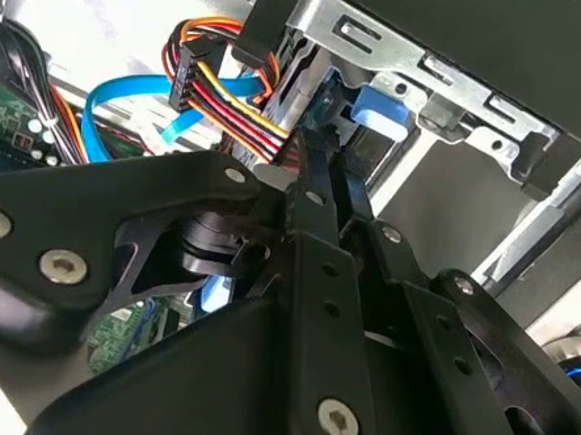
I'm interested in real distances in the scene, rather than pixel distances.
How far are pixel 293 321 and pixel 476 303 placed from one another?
5.6 cm

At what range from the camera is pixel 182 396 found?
6.9 centimetres

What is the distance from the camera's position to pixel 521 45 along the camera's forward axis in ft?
0.408

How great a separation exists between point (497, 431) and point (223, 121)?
110mm

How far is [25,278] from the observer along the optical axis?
2.68 inches

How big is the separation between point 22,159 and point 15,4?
3.46 inches

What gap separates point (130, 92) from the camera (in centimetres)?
17.6

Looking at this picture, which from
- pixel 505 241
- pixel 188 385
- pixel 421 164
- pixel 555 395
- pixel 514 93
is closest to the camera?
pixel 188 385

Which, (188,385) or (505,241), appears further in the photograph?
(505,241)

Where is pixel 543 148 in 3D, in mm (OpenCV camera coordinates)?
(73, -20, 148)

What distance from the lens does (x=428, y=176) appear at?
0.891ft

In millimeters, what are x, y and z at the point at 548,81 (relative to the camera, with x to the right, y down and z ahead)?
(65, -34, 130)

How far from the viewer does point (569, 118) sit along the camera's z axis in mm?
136

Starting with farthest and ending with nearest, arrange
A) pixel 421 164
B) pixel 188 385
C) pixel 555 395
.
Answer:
pixel 421 164 > pixel 555 395 > pixel 188 385

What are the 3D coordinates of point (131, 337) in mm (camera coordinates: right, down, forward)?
(-121, 91, 399)

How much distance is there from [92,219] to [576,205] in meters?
0.137

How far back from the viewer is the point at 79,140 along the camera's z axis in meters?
0.247

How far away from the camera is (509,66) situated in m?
0.127

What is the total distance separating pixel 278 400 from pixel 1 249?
43mm

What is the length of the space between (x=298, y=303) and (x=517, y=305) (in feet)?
0.381

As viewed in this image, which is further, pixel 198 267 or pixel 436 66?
pixel 436 66

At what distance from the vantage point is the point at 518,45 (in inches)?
4.90

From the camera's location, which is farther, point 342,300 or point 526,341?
point 526,341
